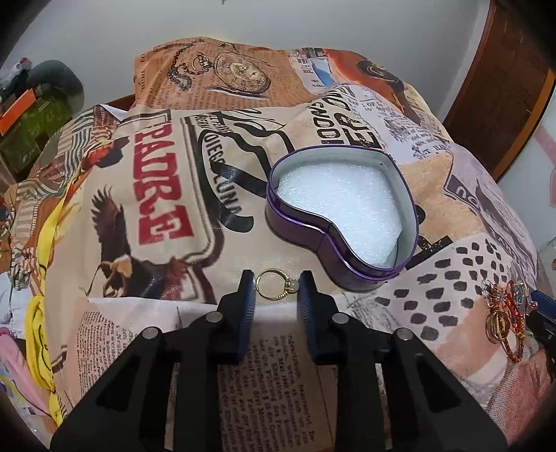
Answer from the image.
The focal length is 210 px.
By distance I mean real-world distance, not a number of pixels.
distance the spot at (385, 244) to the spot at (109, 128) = 83.8 cm
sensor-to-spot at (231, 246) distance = 13.5 cm
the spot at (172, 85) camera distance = 28.6 cm
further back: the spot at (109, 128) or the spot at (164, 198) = the spot at (109, 128)
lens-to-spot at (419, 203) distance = 15.6 cm
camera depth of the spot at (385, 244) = 11.8 cm
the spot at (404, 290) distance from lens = 11.6 cm
